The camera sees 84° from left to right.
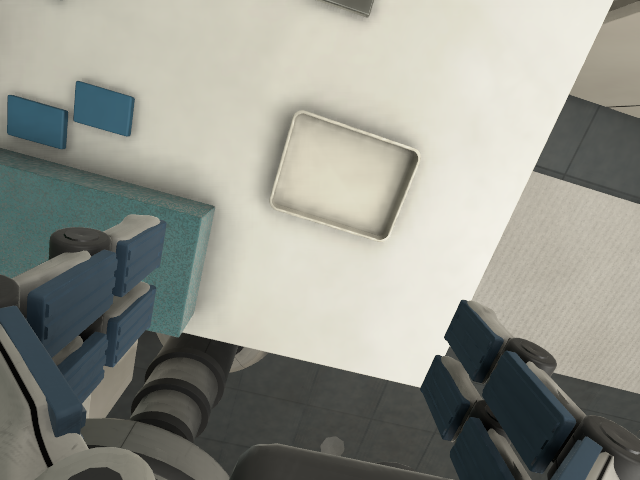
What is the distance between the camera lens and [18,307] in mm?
75

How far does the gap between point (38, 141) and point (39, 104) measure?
0.04m

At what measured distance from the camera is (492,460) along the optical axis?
107 mm

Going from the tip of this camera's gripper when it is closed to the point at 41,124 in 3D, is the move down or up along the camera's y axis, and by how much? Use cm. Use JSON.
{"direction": "up", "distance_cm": 14.1}

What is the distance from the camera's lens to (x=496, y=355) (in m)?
0.12

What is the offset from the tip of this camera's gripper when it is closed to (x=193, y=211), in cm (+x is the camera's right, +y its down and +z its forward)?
(-11.5, -5.7, 19.1)

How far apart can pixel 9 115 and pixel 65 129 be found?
4.9cm

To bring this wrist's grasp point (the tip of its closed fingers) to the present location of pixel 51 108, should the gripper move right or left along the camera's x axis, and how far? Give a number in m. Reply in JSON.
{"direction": "left", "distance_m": 0.248}

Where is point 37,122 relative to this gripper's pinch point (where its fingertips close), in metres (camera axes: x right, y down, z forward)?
(-0.264, -0.142, 0.191)

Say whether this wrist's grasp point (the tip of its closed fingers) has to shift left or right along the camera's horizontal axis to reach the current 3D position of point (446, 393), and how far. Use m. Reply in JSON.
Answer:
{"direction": "right", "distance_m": 0.056}

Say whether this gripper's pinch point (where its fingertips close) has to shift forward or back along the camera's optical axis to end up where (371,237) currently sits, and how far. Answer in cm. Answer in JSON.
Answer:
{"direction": "forward", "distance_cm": 22.1}

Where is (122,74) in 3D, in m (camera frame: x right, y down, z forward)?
(-0.186, -0.156, 0.333)

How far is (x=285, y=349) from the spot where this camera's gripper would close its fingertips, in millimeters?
307

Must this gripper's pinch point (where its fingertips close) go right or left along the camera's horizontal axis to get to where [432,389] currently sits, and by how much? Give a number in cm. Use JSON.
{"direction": "right", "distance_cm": 5.3}

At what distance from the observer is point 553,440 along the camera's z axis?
0.09 metres

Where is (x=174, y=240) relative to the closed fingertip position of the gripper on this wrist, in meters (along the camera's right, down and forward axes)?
(-0.131, -0.029, 0.187)

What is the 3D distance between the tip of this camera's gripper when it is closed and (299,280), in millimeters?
258

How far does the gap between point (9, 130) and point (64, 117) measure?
0.06 metres

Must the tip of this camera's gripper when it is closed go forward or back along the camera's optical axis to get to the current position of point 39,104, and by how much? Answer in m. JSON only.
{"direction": "forward", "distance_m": 0.187}

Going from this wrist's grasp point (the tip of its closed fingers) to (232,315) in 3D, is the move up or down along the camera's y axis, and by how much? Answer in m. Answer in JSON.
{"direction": "down", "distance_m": 0.059}
